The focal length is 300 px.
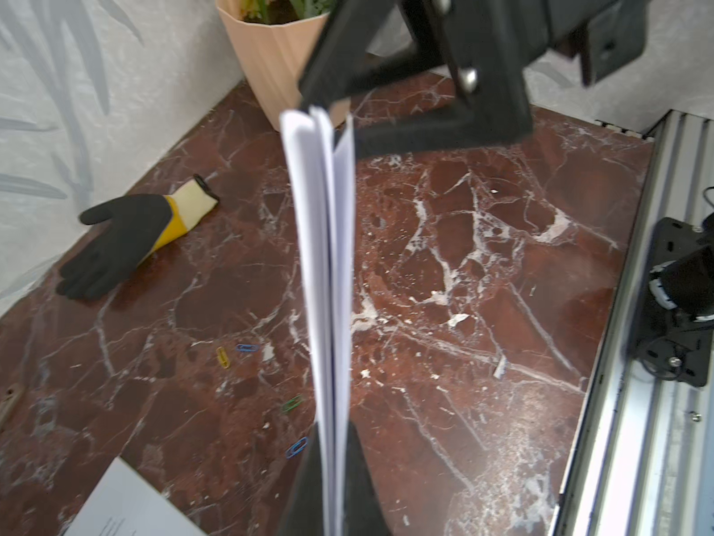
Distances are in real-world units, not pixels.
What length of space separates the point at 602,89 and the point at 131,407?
850 millimetres

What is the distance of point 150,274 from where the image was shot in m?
0.422

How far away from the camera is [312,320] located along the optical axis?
7.8 cm

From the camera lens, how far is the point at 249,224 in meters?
0.455

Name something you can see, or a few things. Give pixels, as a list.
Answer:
- documents (321, 232)

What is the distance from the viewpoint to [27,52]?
341 mm

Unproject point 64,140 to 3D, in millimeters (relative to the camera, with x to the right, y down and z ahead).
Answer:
(-427, -174, 404)

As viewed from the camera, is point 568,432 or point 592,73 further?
point 568,432

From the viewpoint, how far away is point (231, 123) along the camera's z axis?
0.548 meters

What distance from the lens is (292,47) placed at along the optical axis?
14.55 inches

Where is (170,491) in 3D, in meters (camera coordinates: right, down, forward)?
(-0.205, 0.229, 0.315)

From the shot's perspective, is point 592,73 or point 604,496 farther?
point 604,496

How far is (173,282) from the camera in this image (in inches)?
16.37

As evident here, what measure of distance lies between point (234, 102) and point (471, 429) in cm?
63.7

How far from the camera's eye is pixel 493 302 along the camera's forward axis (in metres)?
0.399

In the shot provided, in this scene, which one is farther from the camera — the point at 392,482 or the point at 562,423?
the point at 562,423

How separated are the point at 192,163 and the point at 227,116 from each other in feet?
0.381

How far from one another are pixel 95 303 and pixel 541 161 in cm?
69.8
